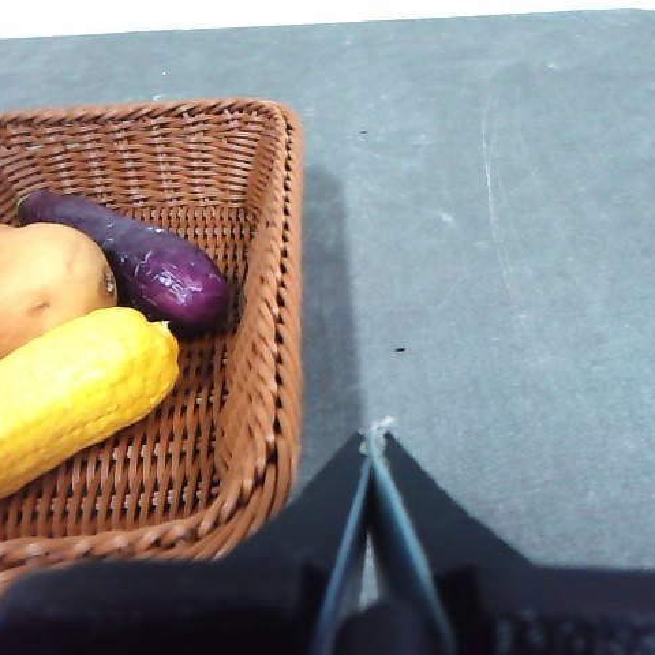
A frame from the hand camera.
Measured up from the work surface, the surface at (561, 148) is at 0.000 meters.
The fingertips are 0.099 meters off the work surface.
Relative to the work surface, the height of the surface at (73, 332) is 0.058 meters.
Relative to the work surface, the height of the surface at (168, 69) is 0.000 meters.
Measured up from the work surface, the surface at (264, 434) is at 0.067 meters.
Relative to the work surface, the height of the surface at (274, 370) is 0.066 meters.
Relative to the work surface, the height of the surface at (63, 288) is 0.063 meters.
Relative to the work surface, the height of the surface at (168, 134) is 0.053 meters.
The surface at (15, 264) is 0.071 meters above the work surface.
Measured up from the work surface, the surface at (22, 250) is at 0.073 meters.
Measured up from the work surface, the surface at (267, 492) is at 0.066 meters.
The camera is 0.208 meters above the work surface.
